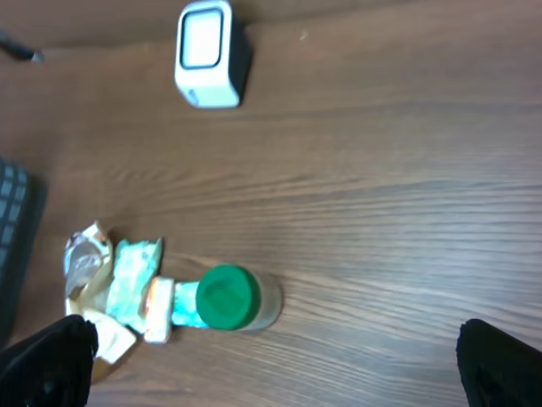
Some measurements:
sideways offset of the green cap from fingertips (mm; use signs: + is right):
-58
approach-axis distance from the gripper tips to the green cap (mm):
229
